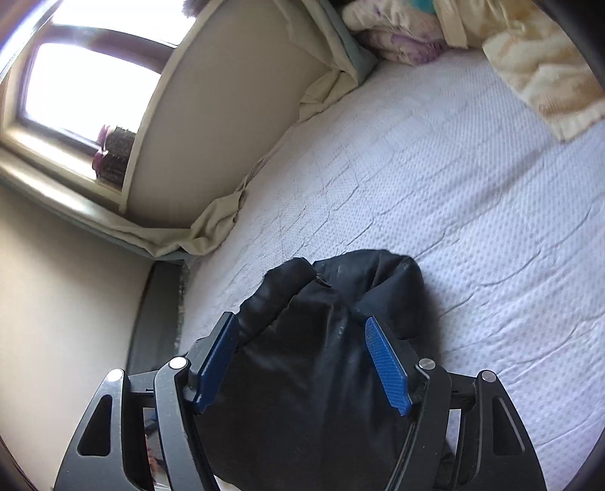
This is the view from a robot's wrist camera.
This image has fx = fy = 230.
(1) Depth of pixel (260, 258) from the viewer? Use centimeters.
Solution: The z-distance from the camera to pixel (260, 258) is 55 cm.
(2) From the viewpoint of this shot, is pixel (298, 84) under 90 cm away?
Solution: yes
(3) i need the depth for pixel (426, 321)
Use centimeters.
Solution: Pixel (426, 321) sits 19 cm from the camera.
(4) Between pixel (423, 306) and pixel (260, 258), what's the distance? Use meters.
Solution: Straight-line distance, pixel (423, 306) to pixel (260, 258): 0.43 m.
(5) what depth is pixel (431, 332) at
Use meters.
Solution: Pixel (431, 332) has a depth from the camera of 0.18 m.
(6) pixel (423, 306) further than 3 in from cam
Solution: yes
